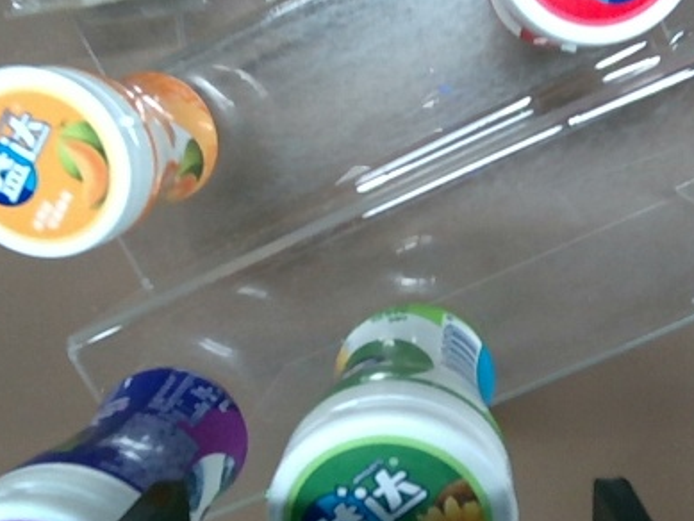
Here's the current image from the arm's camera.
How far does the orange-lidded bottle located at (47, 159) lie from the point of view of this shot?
20.6 centimetres.
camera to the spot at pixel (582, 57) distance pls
32.3 centimetres.
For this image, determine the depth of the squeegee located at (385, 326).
Not in this picture.
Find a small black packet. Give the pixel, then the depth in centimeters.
No small black packet visible.
